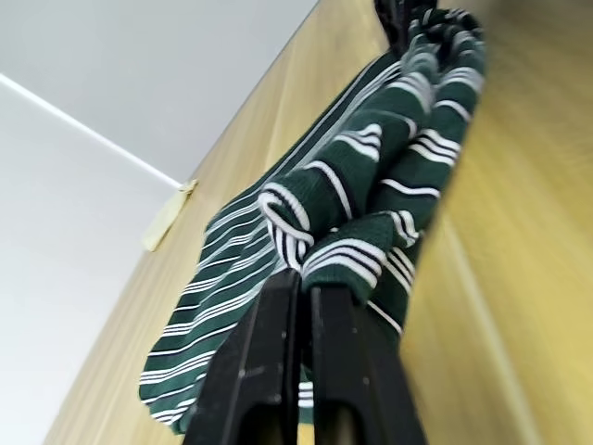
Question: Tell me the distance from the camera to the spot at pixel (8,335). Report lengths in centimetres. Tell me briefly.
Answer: Roughly 52cm from the viewpoint.

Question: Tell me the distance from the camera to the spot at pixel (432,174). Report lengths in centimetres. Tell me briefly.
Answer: Close to 12cm.

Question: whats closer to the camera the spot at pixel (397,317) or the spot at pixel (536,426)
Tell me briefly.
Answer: The spot at pixel (536,426), I think.

